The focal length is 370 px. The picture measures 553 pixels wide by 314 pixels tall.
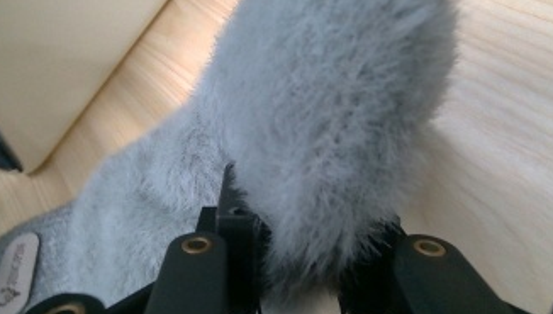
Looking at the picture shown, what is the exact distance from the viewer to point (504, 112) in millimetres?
148

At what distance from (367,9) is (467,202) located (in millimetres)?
101

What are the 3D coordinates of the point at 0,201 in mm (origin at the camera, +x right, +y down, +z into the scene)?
(-231, 37, 293)

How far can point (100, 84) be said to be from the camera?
270mm

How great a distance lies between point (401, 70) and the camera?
0.071 metres

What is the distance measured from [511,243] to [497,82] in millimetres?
63

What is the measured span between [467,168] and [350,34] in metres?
0.100

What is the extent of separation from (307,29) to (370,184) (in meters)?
0.034

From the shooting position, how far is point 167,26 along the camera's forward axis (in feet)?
0.869

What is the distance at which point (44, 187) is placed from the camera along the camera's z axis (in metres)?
0.272

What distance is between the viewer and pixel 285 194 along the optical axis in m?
0.076

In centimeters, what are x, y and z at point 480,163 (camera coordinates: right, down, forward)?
(7.8, 0.3, 14.6)

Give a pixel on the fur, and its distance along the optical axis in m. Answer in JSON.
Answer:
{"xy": [336, 100], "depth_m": 0.073}

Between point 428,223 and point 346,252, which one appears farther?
point 428,223

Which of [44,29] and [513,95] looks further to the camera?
[44,29]

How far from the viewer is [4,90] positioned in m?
0.221

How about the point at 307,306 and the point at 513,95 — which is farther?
the point at 513,95

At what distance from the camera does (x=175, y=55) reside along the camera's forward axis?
0.820 feet
